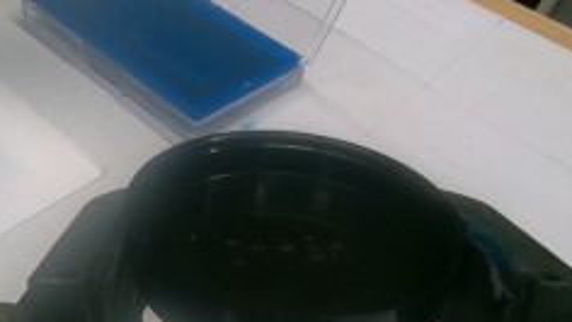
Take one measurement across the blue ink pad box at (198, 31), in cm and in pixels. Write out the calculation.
Physical size ≈ 16.4 cm
Endpoints: (30, 31), (328, 31)
Apparent size = 328 - 30 = 298 px
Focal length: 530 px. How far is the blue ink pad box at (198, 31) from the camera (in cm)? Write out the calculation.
Distance = focal length · physical size / apparent size = 530 · 16.4 / 298 = 29.2 cm
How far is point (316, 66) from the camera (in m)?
0.317
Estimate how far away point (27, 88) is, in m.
0.258
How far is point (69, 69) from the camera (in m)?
0.274
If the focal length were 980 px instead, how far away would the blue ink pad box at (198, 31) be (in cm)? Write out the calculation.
Distance = focal length · physical size / apparent size = 980 · 16.4 / 298 = 53.9 cm
